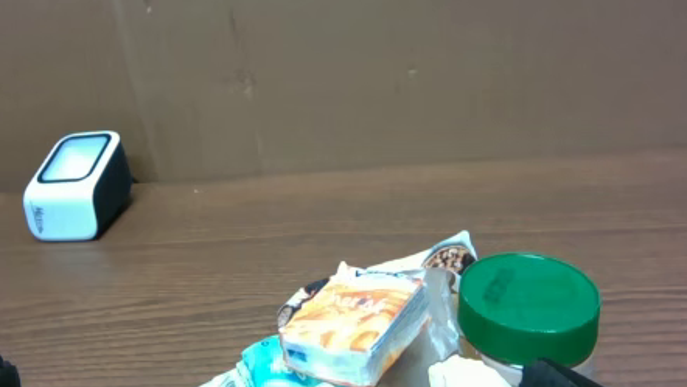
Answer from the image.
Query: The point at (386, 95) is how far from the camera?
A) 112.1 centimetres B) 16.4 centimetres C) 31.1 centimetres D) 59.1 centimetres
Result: D) 59.1 centimetres
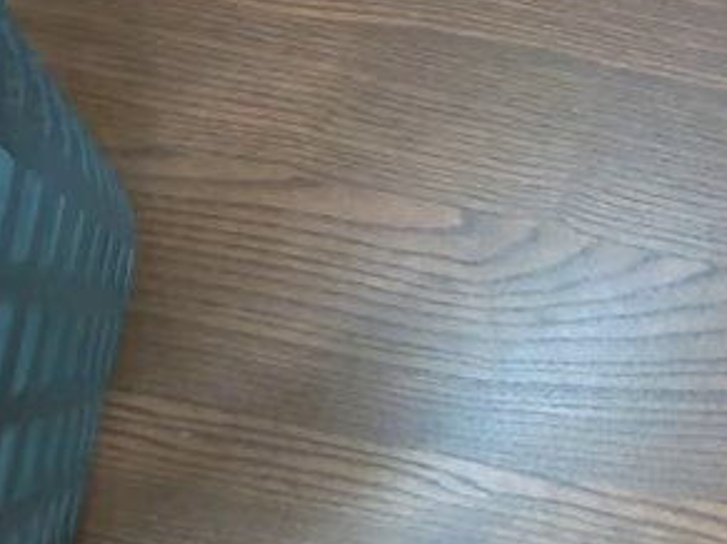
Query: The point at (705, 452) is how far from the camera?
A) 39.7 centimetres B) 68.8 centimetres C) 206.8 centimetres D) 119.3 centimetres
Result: A) 39.7 centimetres
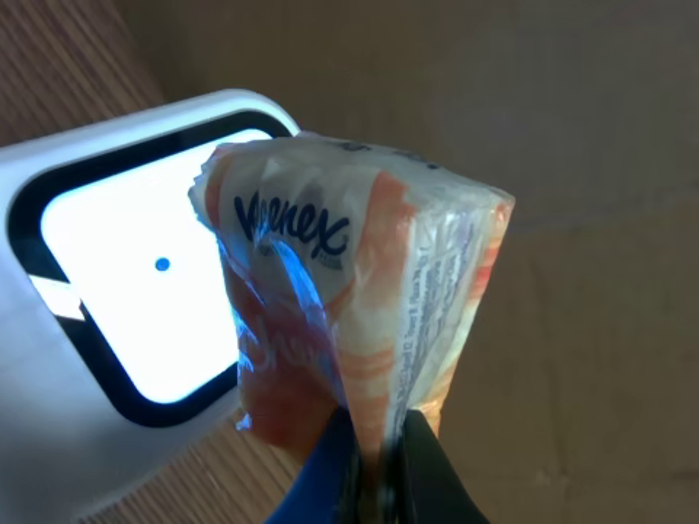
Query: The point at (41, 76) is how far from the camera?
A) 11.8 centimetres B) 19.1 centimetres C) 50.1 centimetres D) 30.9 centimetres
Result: B) 19.1 centimetres
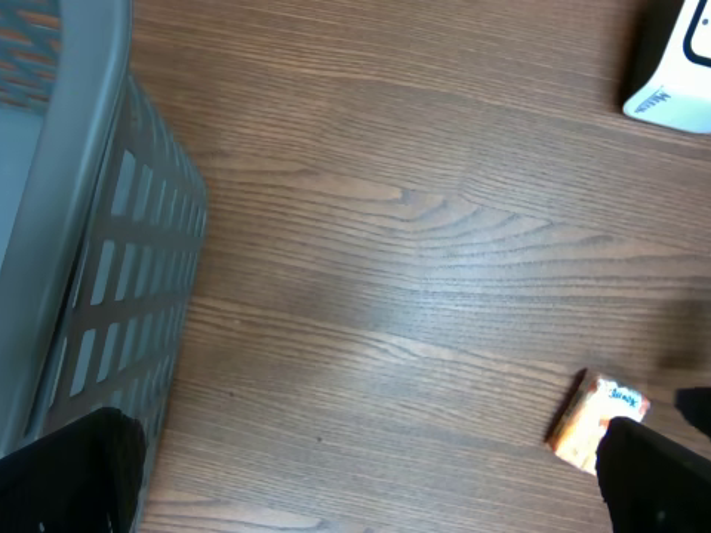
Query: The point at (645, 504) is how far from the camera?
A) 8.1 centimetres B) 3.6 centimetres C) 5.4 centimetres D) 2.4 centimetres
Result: A) 8.1 centimetres
